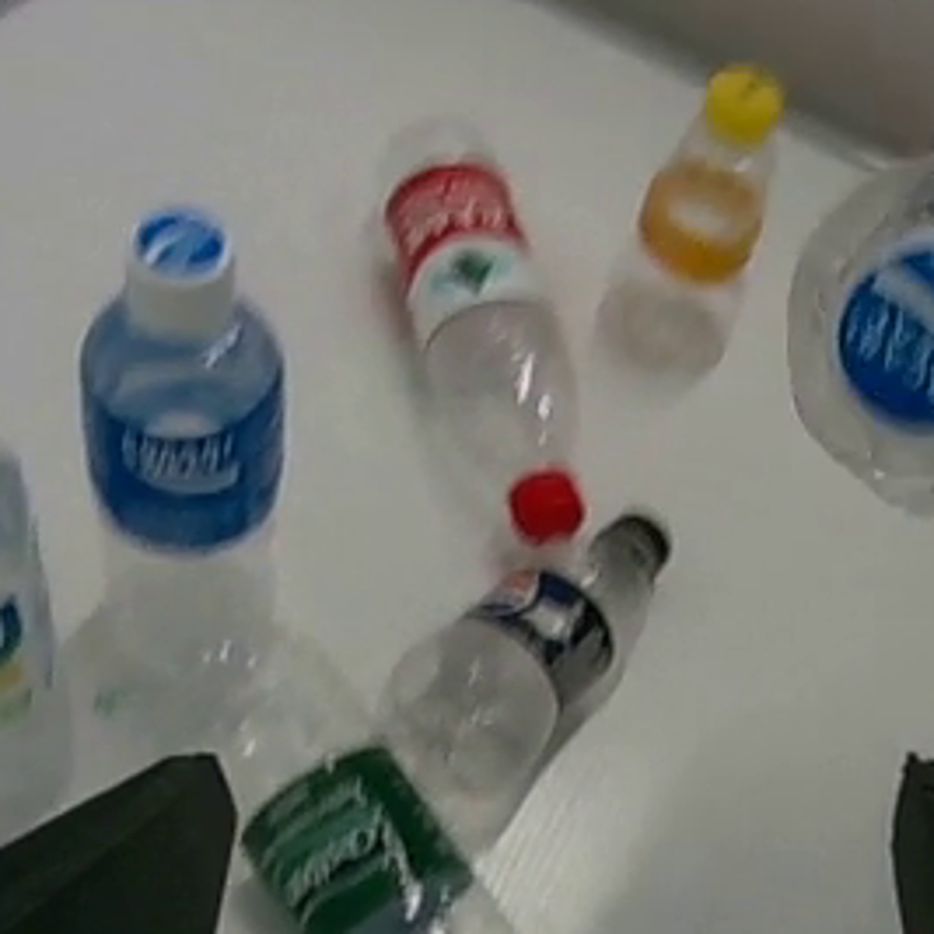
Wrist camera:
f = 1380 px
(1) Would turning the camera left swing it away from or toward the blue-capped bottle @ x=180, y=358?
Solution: toward
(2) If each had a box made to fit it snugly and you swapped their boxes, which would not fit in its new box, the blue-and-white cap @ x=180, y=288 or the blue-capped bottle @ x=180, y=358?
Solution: the blue-capped bottle
